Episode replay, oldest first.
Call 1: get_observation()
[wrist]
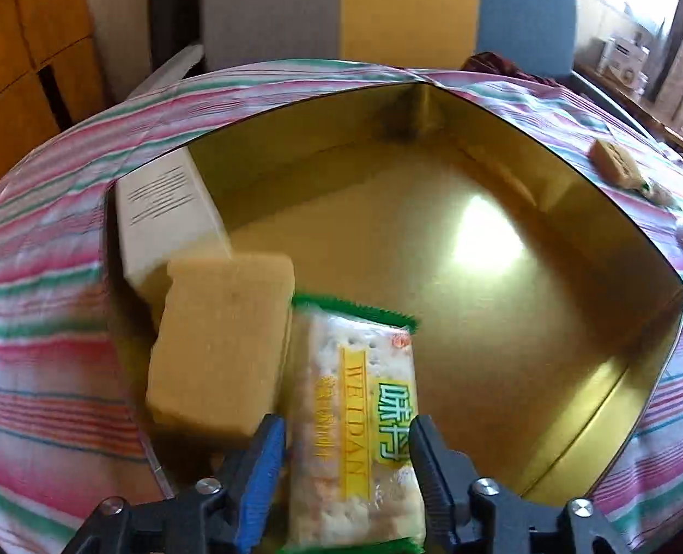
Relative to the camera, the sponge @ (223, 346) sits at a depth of 113 mm.
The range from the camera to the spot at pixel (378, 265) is 198 mm.
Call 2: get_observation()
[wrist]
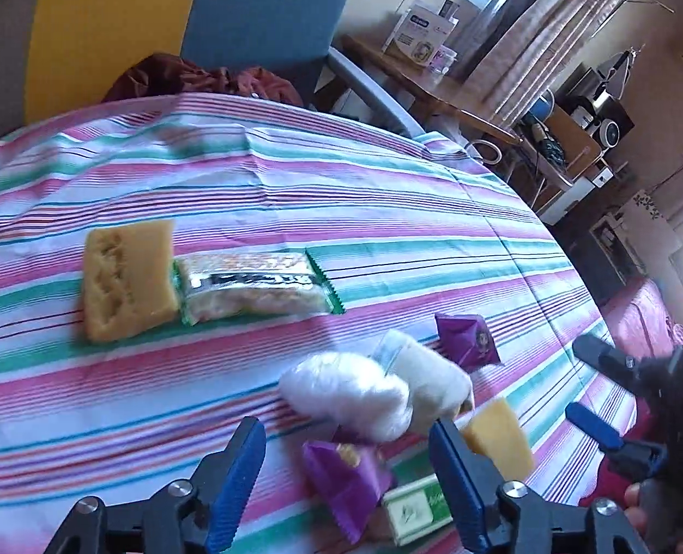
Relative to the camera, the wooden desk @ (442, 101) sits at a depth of 763 mm.
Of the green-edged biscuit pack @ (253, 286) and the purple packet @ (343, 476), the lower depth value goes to the purple packet.
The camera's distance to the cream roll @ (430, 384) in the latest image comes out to 194 mm.
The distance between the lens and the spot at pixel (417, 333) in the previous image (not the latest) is 171 mm.
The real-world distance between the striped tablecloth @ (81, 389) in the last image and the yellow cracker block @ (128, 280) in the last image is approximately 69 mm.
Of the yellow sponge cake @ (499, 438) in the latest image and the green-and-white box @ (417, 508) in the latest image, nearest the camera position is the green-and-white box.
